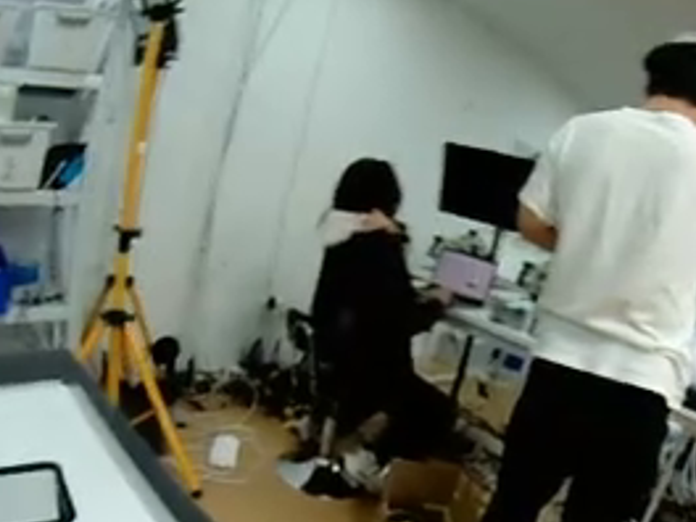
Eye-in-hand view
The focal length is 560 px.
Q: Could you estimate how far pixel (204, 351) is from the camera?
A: Approximately 291.7 centimetres.
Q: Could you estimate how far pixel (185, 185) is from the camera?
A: Approximately 270.9 centimetres.
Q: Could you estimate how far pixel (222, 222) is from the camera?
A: Approximately 287.9 centimetres.
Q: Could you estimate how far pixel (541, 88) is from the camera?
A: Approximately 448.1 centimetres.
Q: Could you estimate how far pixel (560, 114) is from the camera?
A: Approximately 474.4 centimetres.
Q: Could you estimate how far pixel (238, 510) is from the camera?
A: Approximately 173.2 centimetres.
